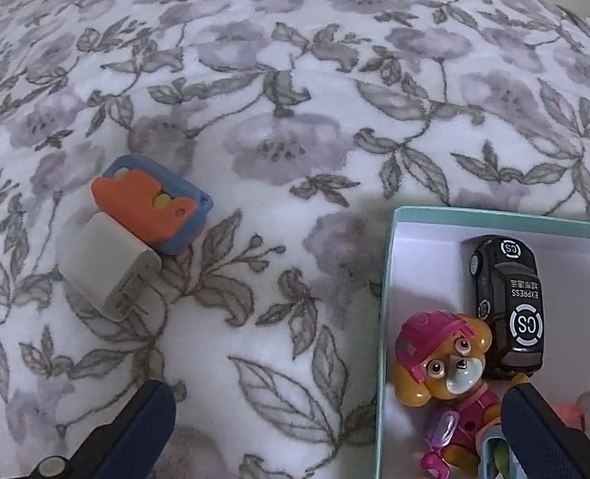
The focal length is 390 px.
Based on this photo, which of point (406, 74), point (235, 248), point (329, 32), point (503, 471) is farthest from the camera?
point (329, 32)

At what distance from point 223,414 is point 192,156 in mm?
152

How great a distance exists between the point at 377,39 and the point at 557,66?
0.532 feet

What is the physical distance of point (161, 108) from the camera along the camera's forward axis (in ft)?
0.839

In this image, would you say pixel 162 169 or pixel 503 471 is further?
pixel 162 169

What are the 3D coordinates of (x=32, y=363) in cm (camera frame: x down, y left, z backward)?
(6.9, 15.8, -18.7)

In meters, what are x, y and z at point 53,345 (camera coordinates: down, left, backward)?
(0.058, 0.142, -0.191)

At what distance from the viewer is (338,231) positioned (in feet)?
0.680

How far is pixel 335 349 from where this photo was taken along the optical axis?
18.2cm

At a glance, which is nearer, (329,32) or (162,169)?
(162,169)

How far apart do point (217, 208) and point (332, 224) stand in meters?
0.065

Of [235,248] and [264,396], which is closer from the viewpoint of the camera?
[264,396]

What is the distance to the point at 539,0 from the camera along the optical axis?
311 mm

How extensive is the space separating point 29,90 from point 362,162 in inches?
12.55

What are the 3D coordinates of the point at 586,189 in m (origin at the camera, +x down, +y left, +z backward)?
(-0.038, -0.194, -0.210)

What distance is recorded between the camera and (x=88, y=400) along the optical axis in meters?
0.177

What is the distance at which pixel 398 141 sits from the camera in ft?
0.753

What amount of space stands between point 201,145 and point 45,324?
14.6 centimetres

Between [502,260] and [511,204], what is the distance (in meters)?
0.055

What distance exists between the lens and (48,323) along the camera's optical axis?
197 mm

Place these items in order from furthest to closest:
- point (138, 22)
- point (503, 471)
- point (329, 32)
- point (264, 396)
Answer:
point (138, 22) > point (329, 32) > point (264, 396) > point (503, 471)

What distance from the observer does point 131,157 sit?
0.715 ft

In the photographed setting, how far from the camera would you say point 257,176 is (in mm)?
225
